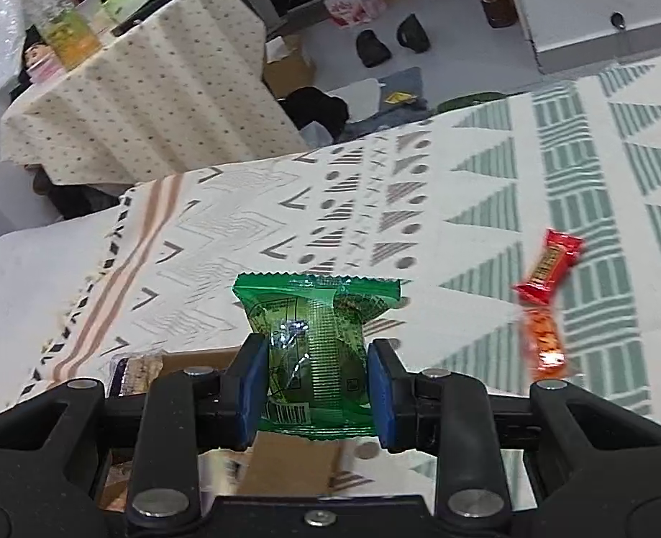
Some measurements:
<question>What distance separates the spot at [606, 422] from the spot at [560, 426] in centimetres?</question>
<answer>1.0 cm.</answer>
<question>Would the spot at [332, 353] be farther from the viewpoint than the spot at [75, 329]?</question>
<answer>No.</answer>
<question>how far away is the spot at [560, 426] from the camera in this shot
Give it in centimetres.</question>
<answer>7.8 cm.</answer>
